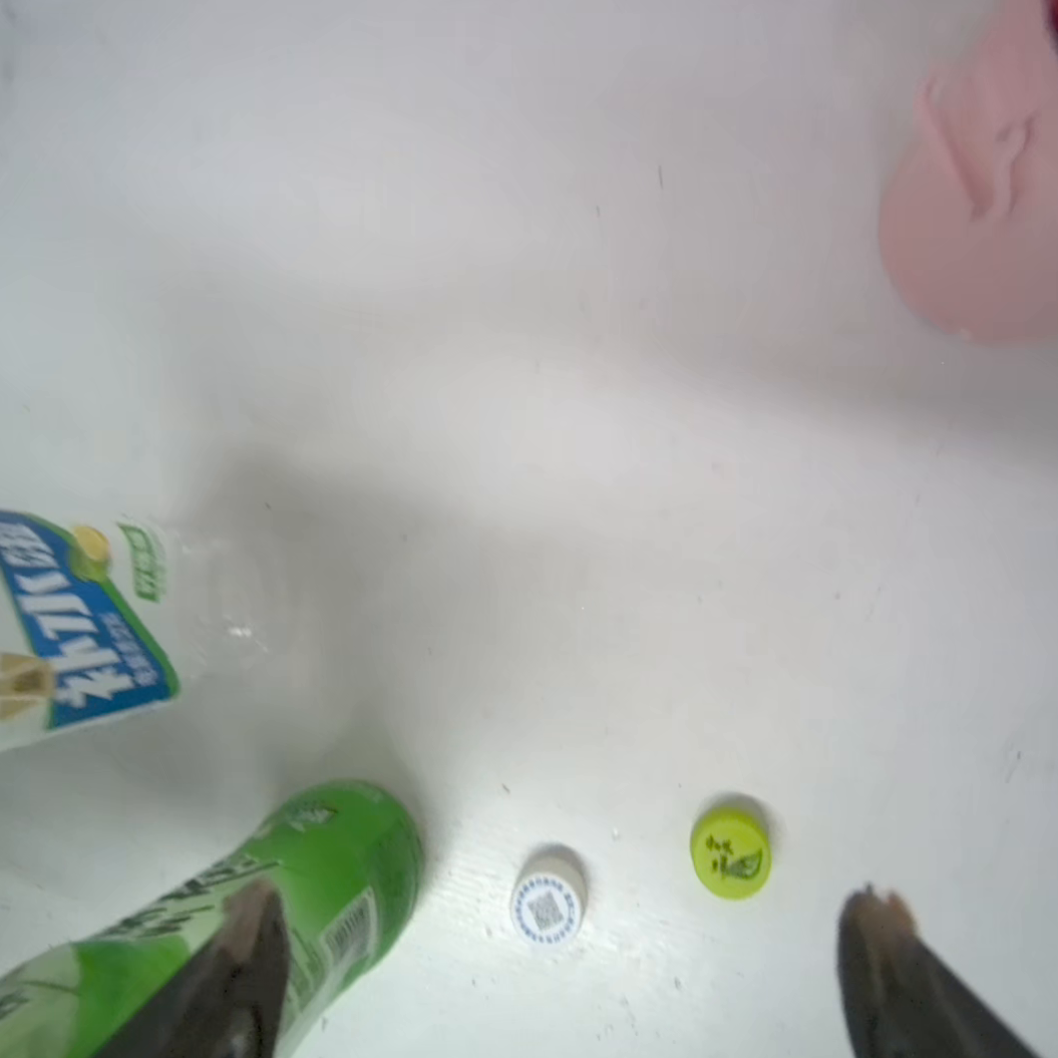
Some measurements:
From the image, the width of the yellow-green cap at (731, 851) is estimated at 1.2 in.
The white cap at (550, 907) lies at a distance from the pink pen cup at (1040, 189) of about 10.9 in.
